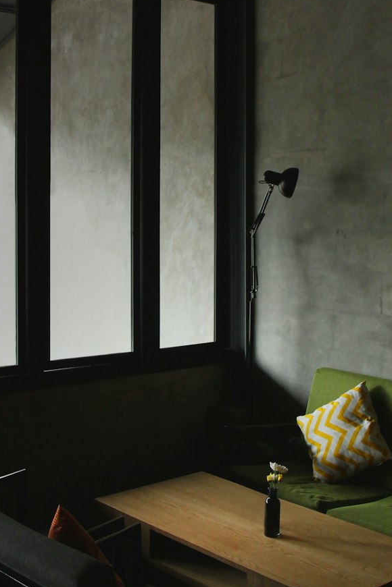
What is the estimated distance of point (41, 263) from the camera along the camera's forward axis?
4.43 metres

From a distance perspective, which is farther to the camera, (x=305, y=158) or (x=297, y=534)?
(x=305, y=158)

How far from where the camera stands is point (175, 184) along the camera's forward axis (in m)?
5.12

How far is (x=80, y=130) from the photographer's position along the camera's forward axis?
15.5ft

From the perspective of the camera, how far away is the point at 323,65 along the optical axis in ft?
15.5

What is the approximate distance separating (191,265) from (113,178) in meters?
0.79

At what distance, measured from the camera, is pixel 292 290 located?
499 centimetres

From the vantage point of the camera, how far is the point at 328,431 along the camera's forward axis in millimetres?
4289

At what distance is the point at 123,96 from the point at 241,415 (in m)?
2.13

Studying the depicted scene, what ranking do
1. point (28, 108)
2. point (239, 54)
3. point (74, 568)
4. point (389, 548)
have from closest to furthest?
point (74, 568) < point (389, 548) < point (28, 108) < point (239, 54)

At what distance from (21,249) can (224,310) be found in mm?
1531

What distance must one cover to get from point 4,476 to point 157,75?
2559 mm

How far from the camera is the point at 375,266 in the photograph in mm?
4478

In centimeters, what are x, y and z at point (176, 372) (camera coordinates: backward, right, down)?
(-500, -12, 49)

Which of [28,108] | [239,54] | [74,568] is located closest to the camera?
[74,568]

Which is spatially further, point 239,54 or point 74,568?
point 239,54

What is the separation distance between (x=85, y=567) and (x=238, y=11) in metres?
4.08

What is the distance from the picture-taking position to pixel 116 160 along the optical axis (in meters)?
4.87

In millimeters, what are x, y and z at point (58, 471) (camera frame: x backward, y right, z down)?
(-4514, -768, 995)

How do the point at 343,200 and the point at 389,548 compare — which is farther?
the point at 343,200

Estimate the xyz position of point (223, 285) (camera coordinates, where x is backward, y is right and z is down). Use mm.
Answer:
(-5322, 185, -58)

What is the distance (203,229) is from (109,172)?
764mm

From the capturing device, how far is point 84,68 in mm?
4747
